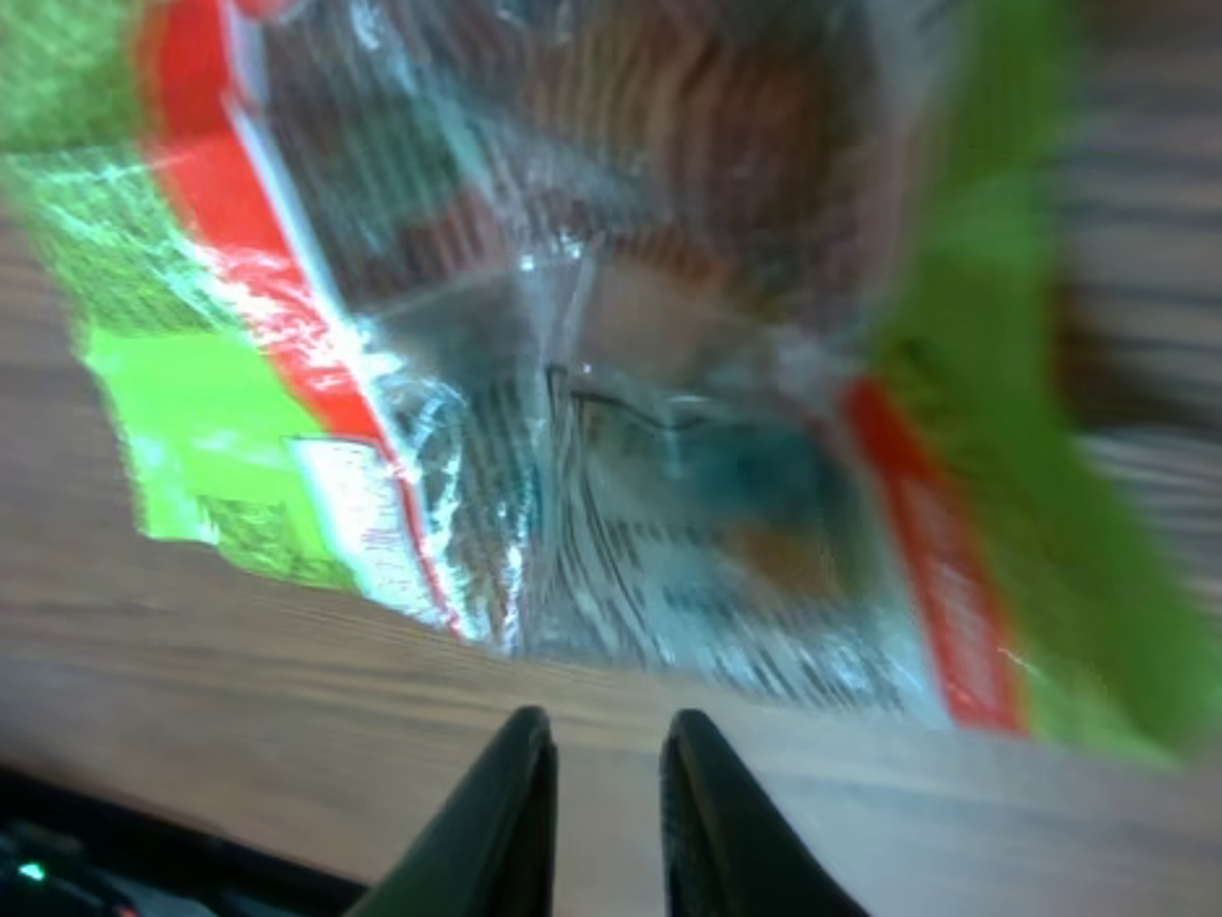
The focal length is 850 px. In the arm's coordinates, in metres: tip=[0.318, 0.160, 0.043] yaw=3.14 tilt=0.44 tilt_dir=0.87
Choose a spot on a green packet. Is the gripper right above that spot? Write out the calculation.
Green packet: pixel (551, 264)
Where the gripper would land: (703, 455)
Error right in the picture ≈ -0.015 m
Error up in the picture ≈ 0.043 m
Picture right, in the arm's axes = (cos(yaw), sin(yaw)) = (cos(3.14), sin(3.14)) = (-1.000, 0.002)
Picture up, in the arm's axes = (-sin(yaw), cos(yaw)) = (-0.002, -1.000)
Move = error right · picture right + error up · picture up = -0.015 · (-1.000, 0.002) + 0.043 · (-0.002, -1.000) = (0.015, -0.043) m
Goal = tip + move = (0.318, 0.160) + (0.015, -0.043) = (0.333, 0.117) m
Length of the move = √(0.015² + (-0.043)²) = 0.046 m
Lined up (within 0.02 m)? 0.046 ≥ 0.02, so no
